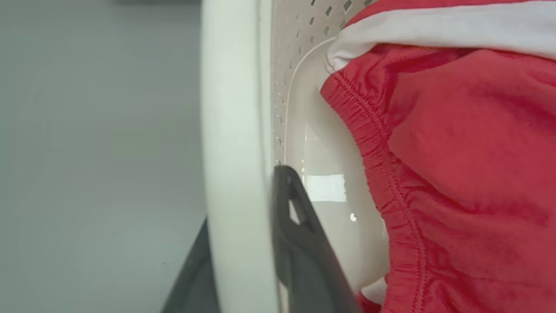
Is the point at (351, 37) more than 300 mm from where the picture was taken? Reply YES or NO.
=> NO
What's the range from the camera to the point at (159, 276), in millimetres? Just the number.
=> 257
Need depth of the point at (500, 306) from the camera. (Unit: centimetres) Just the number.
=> 13.4
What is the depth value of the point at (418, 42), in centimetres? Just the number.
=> 16.8
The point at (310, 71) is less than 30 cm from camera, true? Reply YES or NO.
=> YES
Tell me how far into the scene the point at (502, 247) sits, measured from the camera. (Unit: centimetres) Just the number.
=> 13.2
